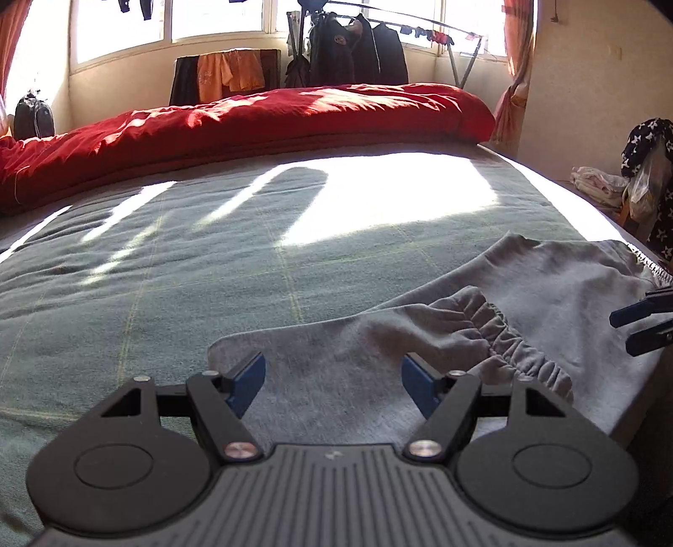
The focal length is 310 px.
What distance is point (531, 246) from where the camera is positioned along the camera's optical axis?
14.57 inches

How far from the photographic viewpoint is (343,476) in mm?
52

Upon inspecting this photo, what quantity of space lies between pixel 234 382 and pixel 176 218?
1.357 ft

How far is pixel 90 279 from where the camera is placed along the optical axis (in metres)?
0.300

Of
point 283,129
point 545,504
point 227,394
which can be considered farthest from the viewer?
point 283,129

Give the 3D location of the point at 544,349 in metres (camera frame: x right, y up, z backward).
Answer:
(0.193, -0.059, -0.233)

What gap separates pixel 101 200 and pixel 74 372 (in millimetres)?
485

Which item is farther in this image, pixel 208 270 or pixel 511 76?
pixel 511 76

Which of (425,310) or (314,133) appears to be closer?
(425,310)

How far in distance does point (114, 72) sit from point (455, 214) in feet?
8.095

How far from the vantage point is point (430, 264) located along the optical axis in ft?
1.116

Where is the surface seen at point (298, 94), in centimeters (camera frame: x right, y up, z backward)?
(-11.2, 63.0, -89.6)

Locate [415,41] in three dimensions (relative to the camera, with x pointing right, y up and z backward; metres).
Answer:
(0.725, 2.121, -2.047)

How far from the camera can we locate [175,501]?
0.134 ft

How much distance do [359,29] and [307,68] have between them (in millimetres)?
416

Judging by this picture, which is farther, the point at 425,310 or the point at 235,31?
the point at 235,31

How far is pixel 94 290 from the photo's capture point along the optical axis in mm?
284

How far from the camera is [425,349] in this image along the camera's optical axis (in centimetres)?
21.0

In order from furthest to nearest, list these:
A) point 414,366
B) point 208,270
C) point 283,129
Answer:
point 283,129, point 208,270, point 414,366

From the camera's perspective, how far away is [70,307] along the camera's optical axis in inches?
10.05

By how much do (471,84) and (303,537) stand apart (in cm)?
281.0

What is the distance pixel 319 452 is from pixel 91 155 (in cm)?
85.4

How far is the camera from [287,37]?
1782 millimetres
